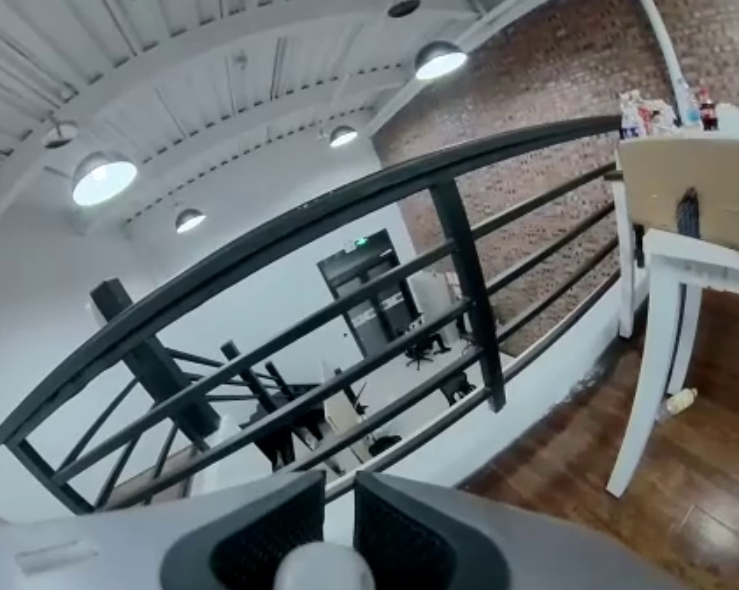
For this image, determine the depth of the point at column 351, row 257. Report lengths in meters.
6.49 m
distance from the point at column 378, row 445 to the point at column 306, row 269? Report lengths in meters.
3.97 m
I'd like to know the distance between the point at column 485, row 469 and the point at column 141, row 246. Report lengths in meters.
6.36 m
